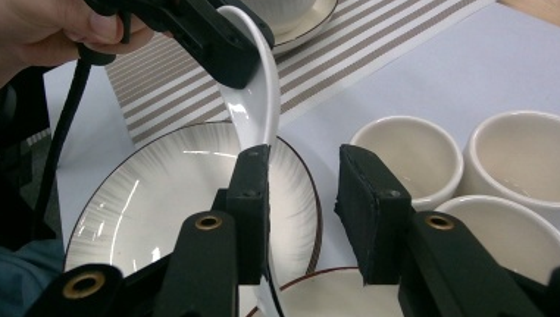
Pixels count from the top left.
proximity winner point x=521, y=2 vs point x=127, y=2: Point x=127, y=2.
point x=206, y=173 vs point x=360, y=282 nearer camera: Point x=360, y=282.
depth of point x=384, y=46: 342 mm.
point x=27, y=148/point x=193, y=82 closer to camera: Point x=193, y=82.
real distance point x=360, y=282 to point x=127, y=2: 151 mm.
